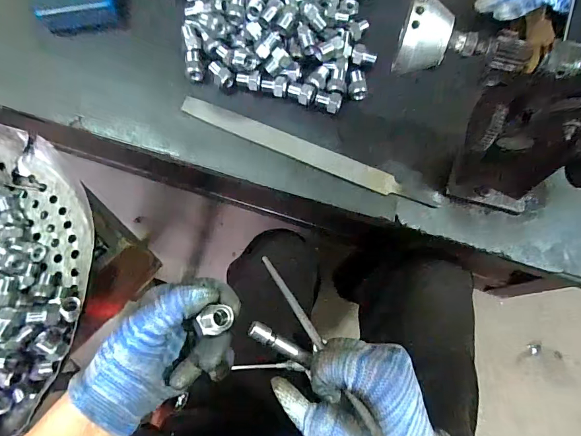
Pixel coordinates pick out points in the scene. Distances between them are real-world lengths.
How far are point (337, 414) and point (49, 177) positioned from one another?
1.413 ft

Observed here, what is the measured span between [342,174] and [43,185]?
36.6 centimetres

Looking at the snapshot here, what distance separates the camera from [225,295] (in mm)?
283

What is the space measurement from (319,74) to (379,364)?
0.32 meters

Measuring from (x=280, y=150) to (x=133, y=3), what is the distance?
28.9cm

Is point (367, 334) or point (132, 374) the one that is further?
point (367, 334)

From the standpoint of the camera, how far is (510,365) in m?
0.93

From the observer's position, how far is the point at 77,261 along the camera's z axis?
0.44 meters

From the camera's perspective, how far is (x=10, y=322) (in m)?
0.36

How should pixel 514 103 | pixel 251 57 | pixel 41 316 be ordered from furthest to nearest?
1. pixel 251 57
2. pixel 41 316
3. pixel 514 103

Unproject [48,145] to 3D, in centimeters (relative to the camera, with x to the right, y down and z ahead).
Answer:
(-28.7, -8.6, 44.6)

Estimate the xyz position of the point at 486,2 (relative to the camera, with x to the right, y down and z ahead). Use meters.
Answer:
(0.232, -0.255, 0.445)

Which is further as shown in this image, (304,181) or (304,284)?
(304,284)

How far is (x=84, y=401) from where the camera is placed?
0.25 m

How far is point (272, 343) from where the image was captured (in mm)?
252

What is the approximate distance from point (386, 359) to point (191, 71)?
36.4cm

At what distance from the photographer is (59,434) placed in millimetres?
252

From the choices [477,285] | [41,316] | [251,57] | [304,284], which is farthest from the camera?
[477,285]

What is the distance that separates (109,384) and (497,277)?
91.1 cm

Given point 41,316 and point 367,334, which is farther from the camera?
point 367,334

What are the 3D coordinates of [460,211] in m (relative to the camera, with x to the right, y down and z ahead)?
(0.182, -0.007, 0.403)

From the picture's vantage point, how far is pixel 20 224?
0.45 meters

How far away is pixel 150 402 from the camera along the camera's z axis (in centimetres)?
27.3
